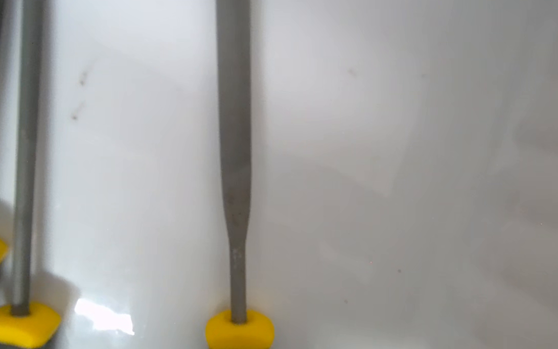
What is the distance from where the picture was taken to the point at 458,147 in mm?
90

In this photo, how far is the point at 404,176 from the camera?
0.294 ft

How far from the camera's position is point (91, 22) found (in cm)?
7.5

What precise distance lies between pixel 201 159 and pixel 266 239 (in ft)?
0.082

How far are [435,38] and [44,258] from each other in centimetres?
10.6

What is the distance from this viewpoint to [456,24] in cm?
8.6

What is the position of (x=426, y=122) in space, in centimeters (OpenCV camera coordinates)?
(3.5, -1.1, 8.8)

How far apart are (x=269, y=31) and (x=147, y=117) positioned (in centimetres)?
3.3

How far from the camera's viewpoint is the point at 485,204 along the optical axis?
0.093 metres

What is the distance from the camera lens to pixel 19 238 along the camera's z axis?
75mm

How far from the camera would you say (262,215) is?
86mm

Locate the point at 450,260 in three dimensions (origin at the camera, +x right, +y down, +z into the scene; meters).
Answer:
(0.045, 0.022, 0.095)

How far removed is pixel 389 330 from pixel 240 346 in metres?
0.043

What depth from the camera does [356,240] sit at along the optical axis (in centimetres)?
9.0

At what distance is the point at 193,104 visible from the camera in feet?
0.264

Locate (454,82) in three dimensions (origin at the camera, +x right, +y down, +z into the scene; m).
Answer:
(0.041, -0.020, 0.088)

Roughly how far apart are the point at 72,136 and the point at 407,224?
8.5 cm

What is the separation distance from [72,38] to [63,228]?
4.1 cm
